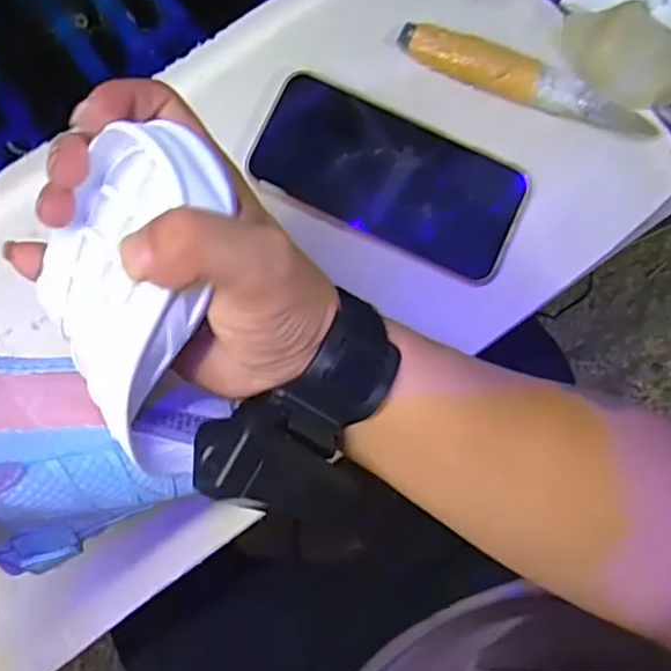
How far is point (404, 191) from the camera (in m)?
0.401
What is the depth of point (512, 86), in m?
0.399
